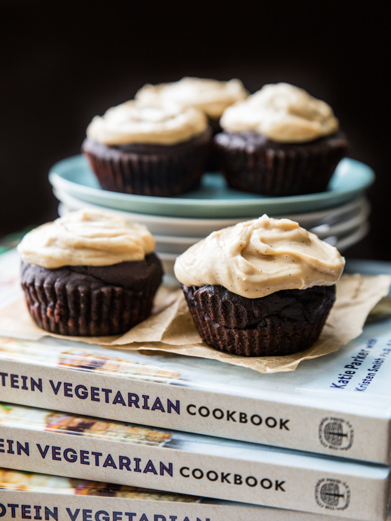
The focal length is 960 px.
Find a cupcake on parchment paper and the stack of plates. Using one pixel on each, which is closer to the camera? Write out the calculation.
Cupcake on parchment paper: at (260, 287), depth ≈ 41.2 cm
Stack of plates: at (220, 208), depth ≈ 49.9 cm
Depths: 41.2 < 49.9
Closer to the camera: cupcake on parchment paper
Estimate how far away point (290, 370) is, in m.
0.411
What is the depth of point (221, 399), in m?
0.402
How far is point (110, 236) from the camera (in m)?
0.456
